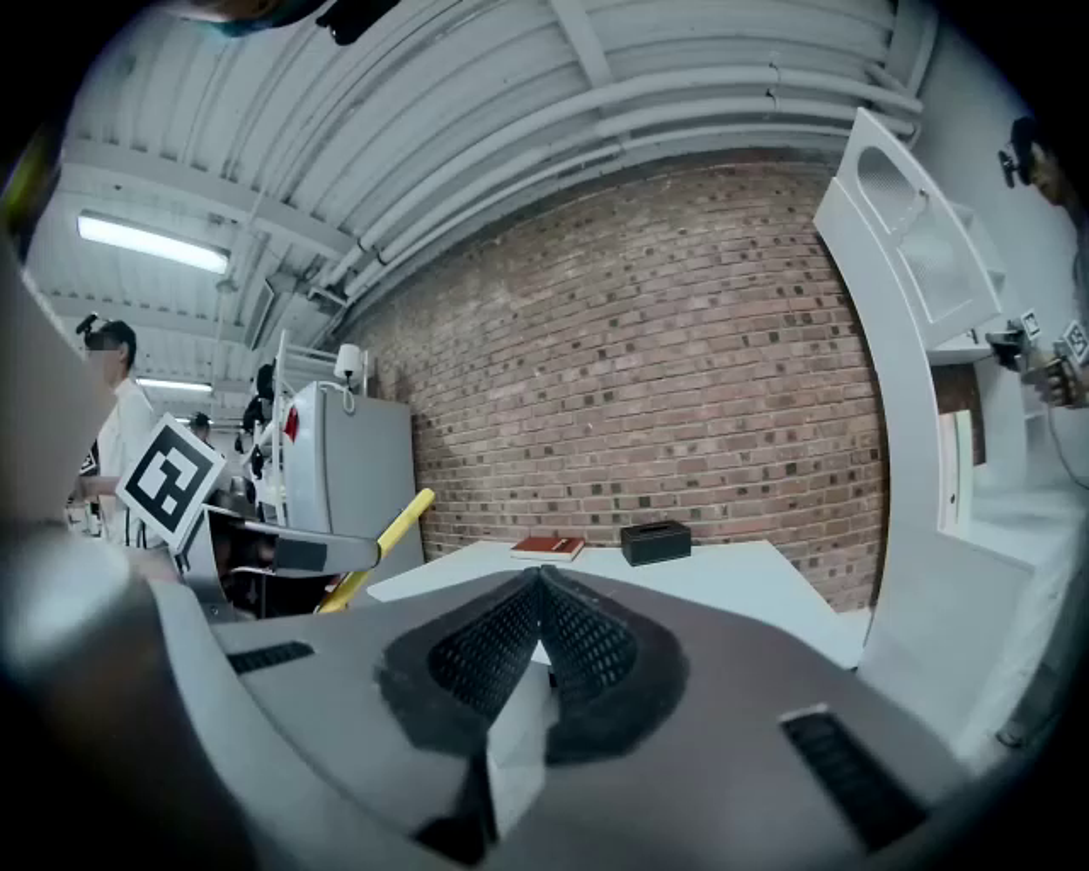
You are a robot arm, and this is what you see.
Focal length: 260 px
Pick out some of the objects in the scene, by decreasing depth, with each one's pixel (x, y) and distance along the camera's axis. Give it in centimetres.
- white lamp: [349, 358], 120.7 cm
- red-brown book: [530, 548], 90.4 cm
- black box: [666, 540], 71.0 cm

